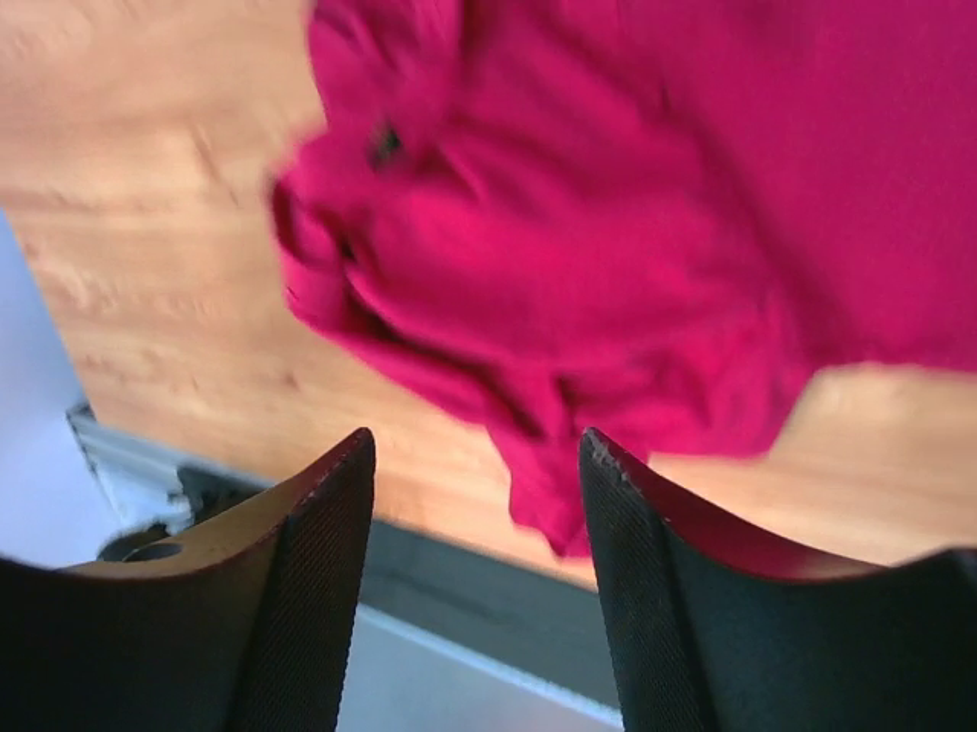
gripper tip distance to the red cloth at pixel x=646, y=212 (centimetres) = 14.1
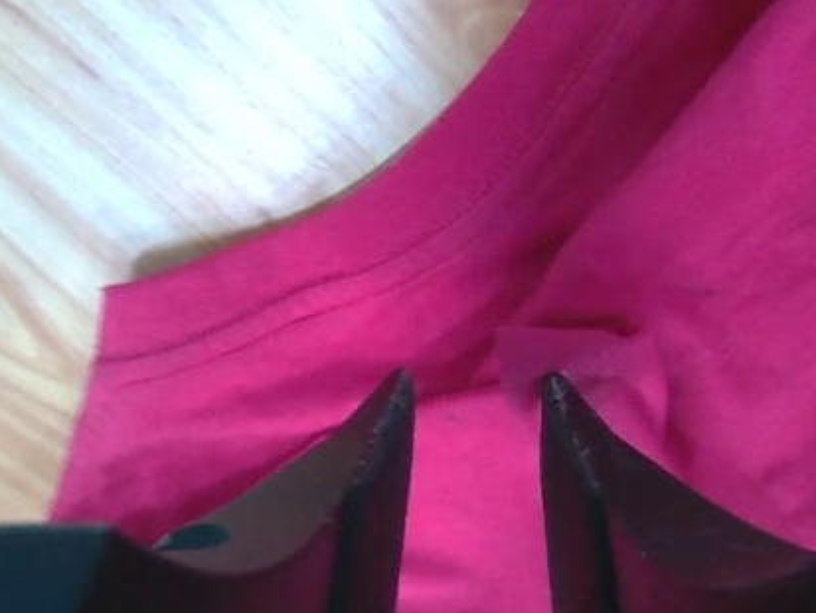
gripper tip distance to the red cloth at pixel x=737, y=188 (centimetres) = 6.3
